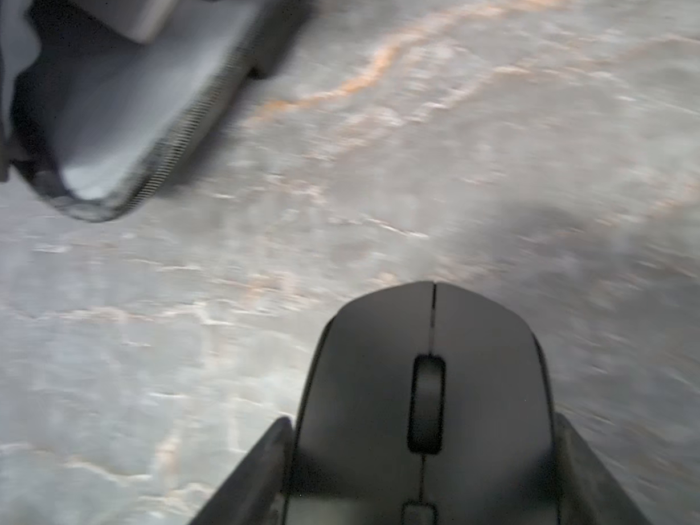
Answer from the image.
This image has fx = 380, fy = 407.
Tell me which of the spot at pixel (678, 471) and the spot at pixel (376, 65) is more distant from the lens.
the spot at pixel (376, 65)
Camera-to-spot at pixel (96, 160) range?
~19.7 cm
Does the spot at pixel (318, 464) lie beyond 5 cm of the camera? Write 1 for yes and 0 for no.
1
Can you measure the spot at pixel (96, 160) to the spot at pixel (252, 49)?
~8.8 cm
